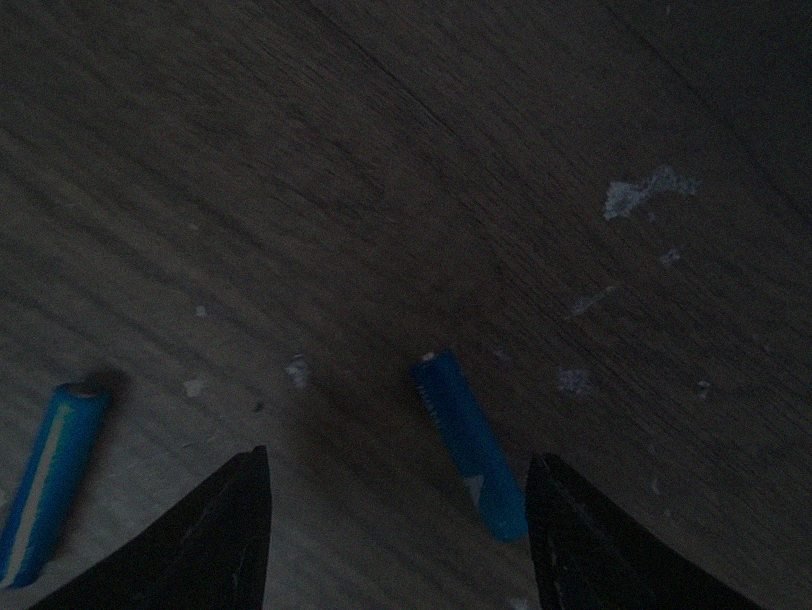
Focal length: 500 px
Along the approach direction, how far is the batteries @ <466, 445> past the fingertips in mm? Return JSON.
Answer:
{"answer_mm": 11}
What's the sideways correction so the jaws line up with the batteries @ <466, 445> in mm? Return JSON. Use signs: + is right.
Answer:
{"right_mm": 12}
